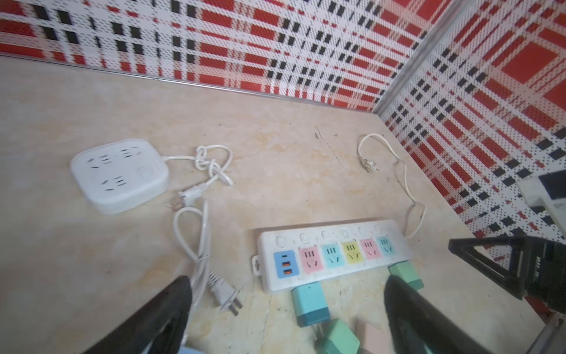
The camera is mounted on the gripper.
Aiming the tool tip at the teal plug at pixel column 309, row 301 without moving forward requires 3 cm right and 18 cm down.
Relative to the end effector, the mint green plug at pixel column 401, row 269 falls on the right.
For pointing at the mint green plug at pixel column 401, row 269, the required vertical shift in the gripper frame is down.
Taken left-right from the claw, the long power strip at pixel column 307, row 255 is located 3 cm right.
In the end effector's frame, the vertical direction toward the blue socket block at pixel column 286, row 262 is down.
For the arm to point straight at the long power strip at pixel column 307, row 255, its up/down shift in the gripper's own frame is 15 cm down.
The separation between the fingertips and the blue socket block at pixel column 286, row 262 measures 21 cm.
